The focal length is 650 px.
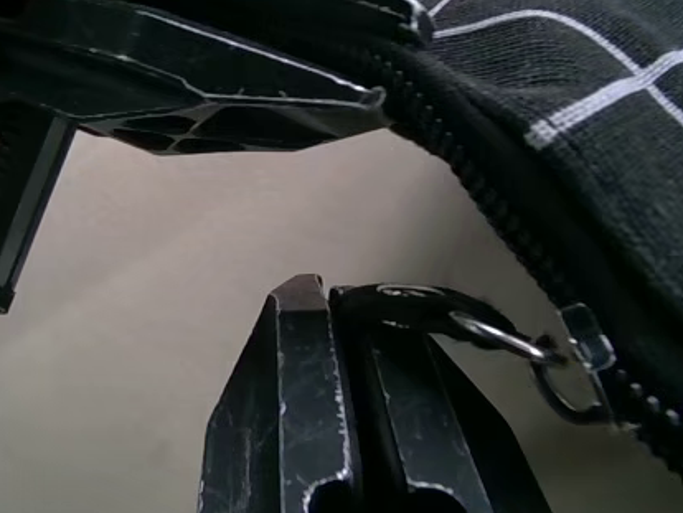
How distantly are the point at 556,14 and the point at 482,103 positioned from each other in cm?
2.9

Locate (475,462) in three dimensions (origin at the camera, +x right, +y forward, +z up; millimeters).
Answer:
(13, 64, -20)

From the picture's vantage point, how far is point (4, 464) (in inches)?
8.08

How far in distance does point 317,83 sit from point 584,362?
4.4 centimetres

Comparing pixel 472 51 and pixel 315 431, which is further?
pixel 472 51

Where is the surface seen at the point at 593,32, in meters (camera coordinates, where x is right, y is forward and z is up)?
(0.036, 0.094, 0.032)

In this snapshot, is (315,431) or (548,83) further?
(548,83)

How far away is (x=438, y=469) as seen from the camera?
6.2 centimetres

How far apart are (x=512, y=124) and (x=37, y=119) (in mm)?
84

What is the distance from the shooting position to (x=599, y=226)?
0.075m

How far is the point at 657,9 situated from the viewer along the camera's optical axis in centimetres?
9.9

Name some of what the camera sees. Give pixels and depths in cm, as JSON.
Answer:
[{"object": "black pull strap", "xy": [418, 305], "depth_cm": 8.0}, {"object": "zipper slider", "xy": [579, 353], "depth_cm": 7.6}]

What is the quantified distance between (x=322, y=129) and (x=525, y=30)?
0.111 ft

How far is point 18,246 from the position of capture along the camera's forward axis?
126mm

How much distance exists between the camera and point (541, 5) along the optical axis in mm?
99

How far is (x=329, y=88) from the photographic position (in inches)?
3.08

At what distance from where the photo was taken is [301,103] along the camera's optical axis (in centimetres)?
7.8
